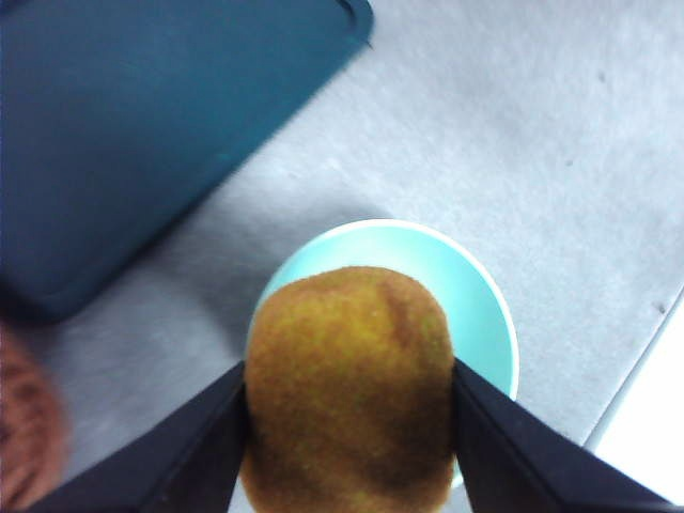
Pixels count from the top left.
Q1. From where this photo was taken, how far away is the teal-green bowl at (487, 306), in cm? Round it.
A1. ~23 cm

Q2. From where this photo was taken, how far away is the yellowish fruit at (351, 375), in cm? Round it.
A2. ~10 cm

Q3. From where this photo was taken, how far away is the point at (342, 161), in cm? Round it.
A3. ~29 cm

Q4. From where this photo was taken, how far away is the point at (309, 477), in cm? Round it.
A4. ~11 cm

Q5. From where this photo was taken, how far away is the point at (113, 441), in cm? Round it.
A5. ~23 cm

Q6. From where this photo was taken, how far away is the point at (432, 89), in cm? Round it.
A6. ~31 cm

